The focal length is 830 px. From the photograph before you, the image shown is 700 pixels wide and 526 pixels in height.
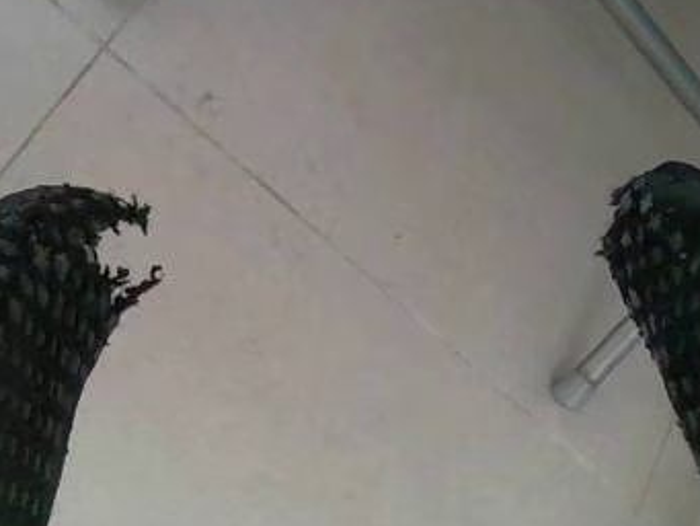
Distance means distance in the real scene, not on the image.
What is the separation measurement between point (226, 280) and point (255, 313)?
0.034 m

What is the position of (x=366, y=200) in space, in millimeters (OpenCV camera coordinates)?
(12, -53, 695)

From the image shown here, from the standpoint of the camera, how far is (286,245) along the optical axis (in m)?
0.647

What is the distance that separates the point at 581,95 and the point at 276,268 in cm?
39.2

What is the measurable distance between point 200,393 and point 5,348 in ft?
1.740

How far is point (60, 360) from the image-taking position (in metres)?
0.082

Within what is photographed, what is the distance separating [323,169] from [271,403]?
188mm

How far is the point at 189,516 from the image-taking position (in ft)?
1.883

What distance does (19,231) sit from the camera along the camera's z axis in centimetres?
7.7

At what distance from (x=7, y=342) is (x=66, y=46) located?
1.735 ft

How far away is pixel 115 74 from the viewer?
571mm

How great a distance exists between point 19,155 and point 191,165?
12.4cm

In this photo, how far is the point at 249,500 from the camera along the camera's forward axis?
1.981 ft

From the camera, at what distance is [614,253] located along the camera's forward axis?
0.333ft

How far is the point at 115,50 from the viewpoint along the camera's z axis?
1.874 feet

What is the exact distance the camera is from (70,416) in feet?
0.283

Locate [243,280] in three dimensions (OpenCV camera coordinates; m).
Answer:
(-0.080, 0.012, 0.621)

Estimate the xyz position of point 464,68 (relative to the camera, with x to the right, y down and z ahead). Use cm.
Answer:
(10.4, -17.8, 76.2)
